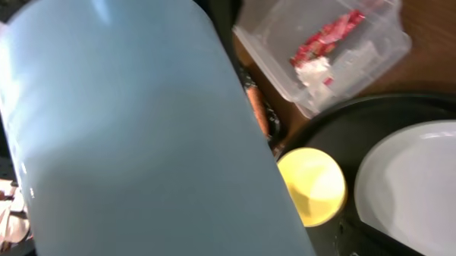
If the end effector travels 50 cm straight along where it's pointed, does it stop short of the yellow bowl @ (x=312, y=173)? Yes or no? no
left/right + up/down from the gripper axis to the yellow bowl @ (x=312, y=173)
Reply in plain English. Move the gripper 17.0 cm to the right and 16.2 cm down.
